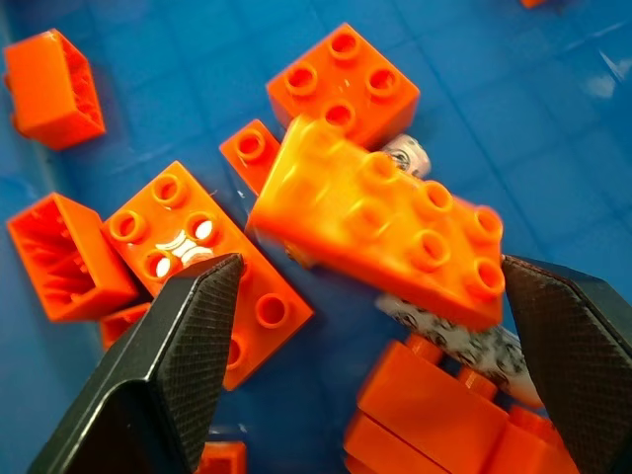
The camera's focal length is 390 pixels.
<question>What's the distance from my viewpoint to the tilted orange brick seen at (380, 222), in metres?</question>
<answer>About 0.085 m.</answer>
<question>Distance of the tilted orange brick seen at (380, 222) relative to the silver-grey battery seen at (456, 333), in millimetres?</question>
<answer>Looks like 38 mm.</answer>
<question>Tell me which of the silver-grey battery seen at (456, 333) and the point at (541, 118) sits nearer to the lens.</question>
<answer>It's the silver-grey battery seen at (456, 333).</answer>
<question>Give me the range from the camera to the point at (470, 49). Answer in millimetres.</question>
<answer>It's 132 mm away.</answer>
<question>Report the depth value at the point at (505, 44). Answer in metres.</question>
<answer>It's about 0.132 m away.</answer>
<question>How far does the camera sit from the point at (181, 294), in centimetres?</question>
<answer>Around 7.0 cm.</answer>
